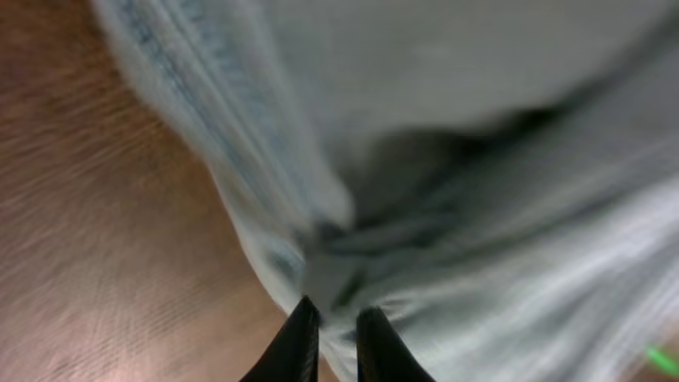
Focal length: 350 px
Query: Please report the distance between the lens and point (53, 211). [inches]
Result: Somewhere near 3.2 inches.
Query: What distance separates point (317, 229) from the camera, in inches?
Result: Around 4.3 inches.
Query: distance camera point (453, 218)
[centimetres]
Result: I'd estimate 12.8 centimetres.
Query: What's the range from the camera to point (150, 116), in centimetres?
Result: It's roughly 8.2 centimetres from the lens.
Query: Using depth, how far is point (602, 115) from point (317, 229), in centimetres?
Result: Looks like 11.8 centimetres.
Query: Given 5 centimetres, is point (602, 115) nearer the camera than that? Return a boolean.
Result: False
